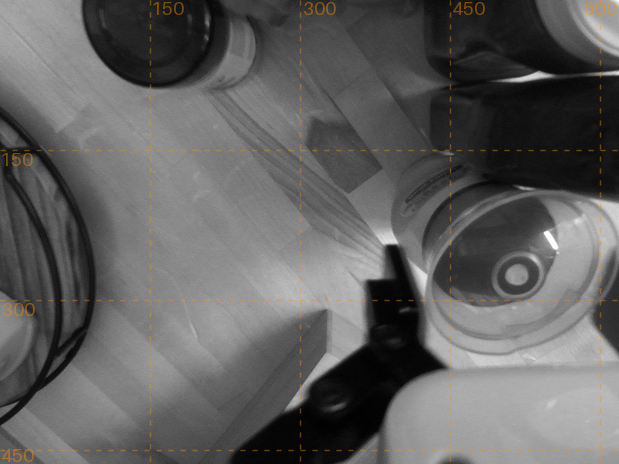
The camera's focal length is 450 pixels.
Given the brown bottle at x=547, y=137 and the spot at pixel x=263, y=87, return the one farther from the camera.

the spot at pixel x=263, y=87

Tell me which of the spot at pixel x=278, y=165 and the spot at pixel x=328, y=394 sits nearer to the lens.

the spot at pixel x=328, y=394

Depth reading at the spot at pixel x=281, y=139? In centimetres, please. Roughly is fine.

27cm

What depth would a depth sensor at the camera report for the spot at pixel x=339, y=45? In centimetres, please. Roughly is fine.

25cm

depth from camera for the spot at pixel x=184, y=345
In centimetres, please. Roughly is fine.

31cm

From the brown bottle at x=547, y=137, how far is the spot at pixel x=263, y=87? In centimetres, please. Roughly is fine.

17cm

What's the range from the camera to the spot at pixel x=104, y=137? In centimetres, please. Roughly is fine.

27cm

